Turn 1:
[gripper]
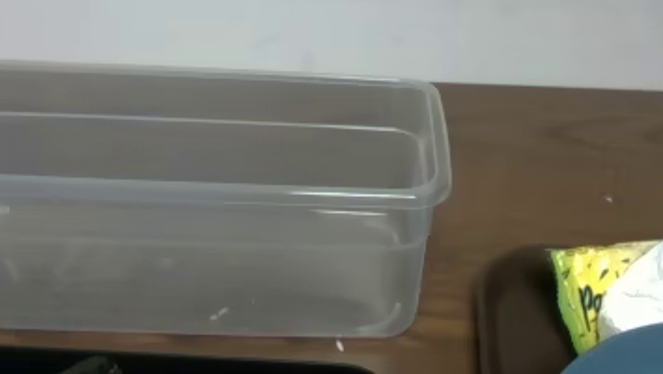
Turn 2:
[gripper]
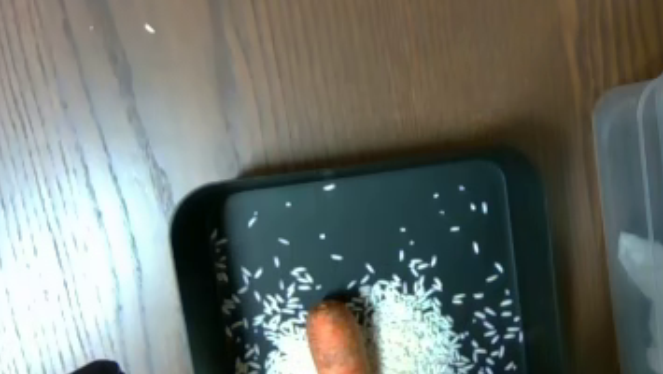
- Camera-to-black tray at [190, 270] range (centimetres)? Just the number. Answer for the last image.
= 33.0
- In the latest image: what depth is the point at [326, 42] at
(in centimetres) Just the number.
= 33.1
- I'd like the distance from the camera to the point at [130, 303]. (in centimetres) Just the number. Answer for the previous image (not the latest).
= 32.4
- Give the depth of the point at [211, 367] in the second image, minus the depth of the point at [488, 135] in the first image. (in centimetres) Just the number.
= -18.1
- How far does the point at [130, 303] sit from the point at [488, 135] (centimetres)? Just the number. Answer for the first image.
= 32.7
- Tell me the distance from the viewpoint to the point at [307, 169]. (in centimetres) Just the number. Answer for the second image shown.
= 33.8
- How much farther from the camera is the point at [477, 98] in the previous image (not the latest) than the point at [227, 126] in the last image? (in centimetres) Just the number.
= 24.8
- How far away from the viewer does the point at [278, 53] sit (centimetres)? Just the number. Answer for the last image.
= 33.2
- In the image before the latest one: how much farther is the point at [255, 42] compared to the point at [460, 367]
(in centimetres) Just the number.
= 29.9
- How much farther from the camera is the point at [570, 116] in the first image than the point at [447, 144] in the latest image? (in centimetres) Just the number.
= 21.1
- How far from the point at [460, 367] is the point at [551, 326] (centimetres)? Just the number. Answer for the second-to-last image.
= 6.0
